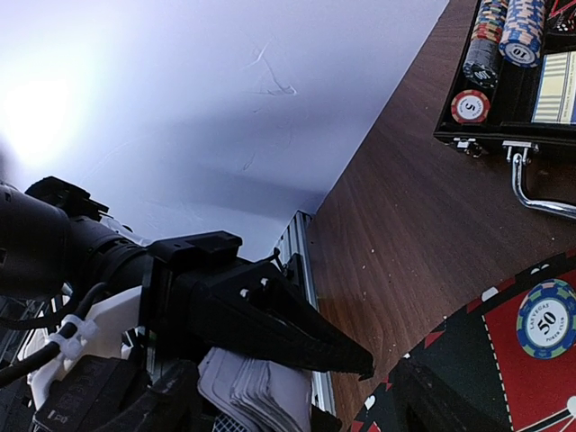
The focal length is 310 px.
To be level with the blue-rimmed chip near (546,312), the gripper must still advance 3 cm.
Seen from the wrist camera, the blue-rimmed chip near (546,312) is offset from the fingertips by 14 cm right.
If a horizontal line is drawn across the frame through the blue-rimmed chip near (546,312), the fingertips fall below it.
